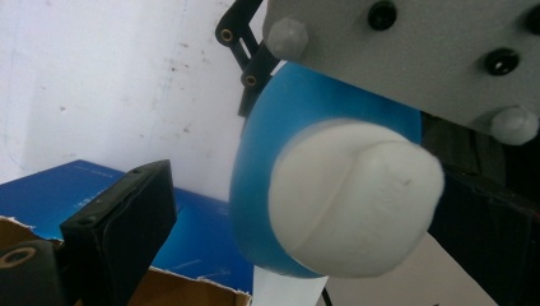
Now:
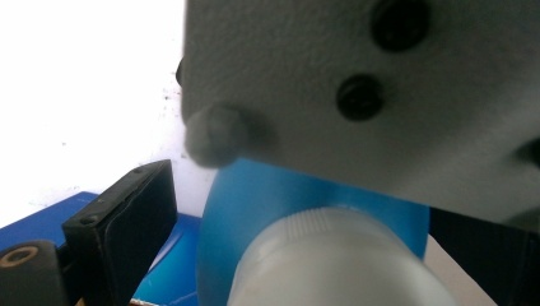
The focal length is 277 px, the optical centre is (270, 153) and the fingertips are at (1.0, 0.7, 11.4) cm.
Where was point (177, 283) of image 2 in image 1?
[180, 252]
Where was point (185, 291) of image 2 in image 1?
[186, 259]
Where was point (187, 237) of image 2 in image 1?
[188, 211]
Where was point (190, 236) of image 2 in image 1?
[191, 210]
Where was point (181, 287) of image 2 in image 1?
[184, 255]
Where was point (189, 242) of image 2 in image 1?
[190, 215]
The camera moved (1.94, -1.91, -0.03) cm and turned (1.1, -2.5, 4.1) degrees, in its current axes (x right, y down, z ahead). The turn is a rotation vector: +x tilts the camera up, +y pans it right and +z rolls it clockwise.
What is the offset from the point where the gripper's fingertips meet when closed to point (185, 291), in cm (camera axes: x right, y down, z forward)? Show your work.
Match in image 1: (186, 259)
Lens distortion: small
Corrected for the turn = (186, 259) rotated by (-1.1, 2.5, -4.1) degrees = (206, 269)
Disparity in y = 269 − 291 = -22 px
Pixels from centre = 269 − 153 = 116 px
Depth = (focal length × move down − pixels from centre × move ahead) / disparity = (277 × (-1.91) − 116 × (-0.03)) / (-22) = (-529.07 − (-3.48)) / (-22) = -525.59 / (-22) = 23.9 cm
Right of the camera = (x − centre x) × depth / focal length = (185 − 270) × 23.9 / 277 = -7.3 cm
Down from the camera = (y − centre y) × depth / focal length = (291 − 153) × 23.9 / 277 = 11.9 cm
Offset = (right, down, depth) − fingertips = (-7.3, 11.9, 23.9) − (1.0, 0.7, 11.4) = (-8.3, 11.2, 12.5) cm
Between the fingers? no
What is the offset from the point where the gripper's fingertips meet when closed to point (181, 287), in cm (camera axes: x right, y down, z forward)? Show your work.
Match in image 1: (184, 255)
Lens distortion: small
Corrected for the turn = (184, 255) rotated by (-1.1, 2.5, -4.1) degrees = (204, 265)
Disparity in x = 204 − 181 = 23 px
Pixels from centre = 204 − 270 = -66 px
Depth = (focal length × move right − pixels from centre × move ahead) / disparity = (277 × 1.94 − (-66) × (-0.03)) / 23 = (537.38 − 1.98) / 23 = 535.4 / 23 = 23.3 cm
Right of the camera = (x − centre x) × depth / focal length = (181 − 270) × 23.3 / 277 = -7.5 cm
Down from the camera = (y − centre y) × depth / focal length = (287 − 153) × 23.3 / 277 = 11.3 cm
Offset = (right, down, depth) − fingertips = (-7.5, 11.3, 23.3) − (1.0, 0.7, 11.4) = (-8.5, 10.6, 11.9) cm
Between the fingers? no
